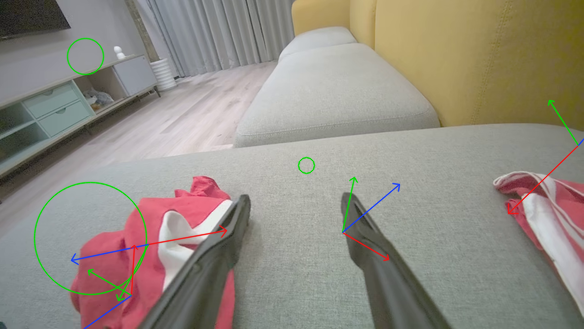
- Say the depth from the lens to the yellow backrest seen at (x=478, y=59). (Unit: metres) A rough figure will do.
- approximately 0.44m
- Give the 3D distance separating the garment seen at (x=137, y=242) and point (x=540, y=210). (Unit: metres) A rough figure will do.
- approximately 0.34m
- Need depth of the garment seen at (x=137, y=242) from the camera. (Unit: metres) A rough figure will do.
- approximately 0.17m
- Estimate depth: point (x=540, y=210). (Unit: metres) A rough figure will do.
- approximately 0.19m
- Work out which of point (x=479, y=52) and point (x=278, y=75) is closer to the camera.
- point (x=479, y=52)
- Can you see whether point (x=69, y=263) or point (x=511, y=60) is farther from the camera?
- point (x=511, y=60)
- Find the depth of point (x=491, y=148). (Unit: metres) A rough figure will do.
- approximately 0.33m
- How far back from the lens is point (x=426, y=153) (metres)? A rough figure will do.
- approximately 0.34m
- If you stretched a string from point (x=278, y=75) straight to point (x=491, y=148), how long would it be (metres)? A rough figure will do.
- approximately 0.86m
